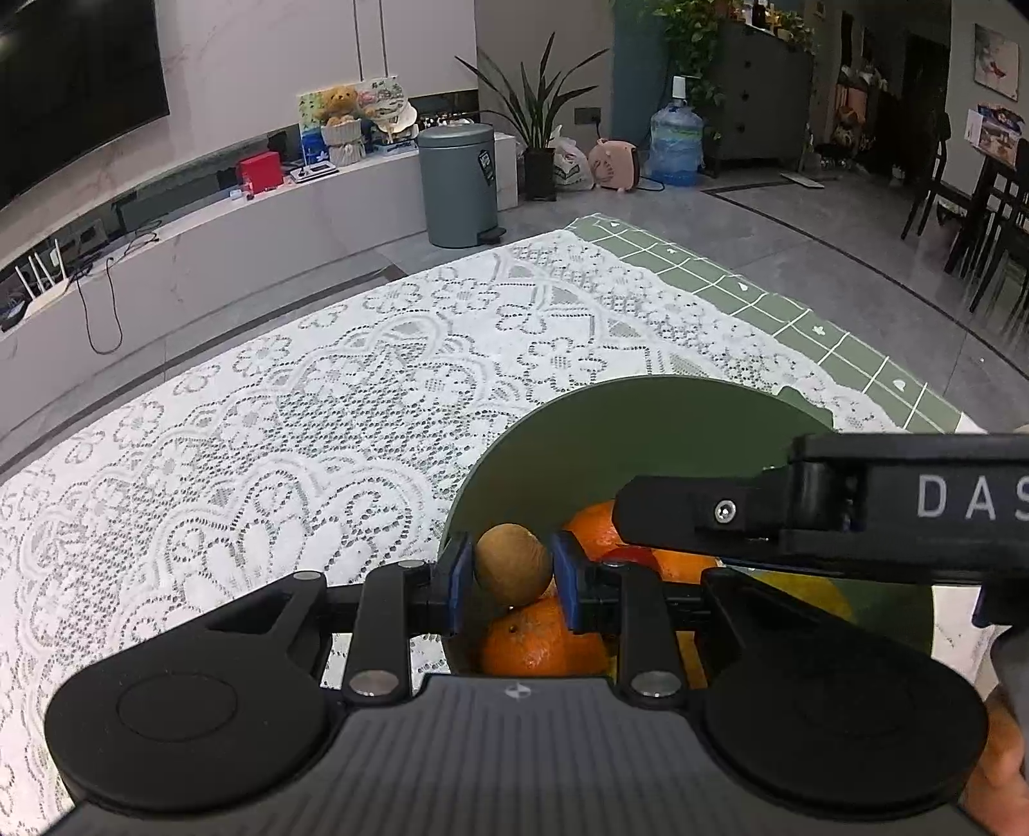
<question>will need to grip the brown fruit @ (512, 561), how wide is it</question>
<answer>0.027 m</answer>
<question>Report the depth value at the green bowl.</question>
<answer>0.221 m</answer>
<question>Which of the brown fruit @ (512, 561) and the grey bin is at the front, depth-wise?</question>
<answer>The brown fruit</answer>
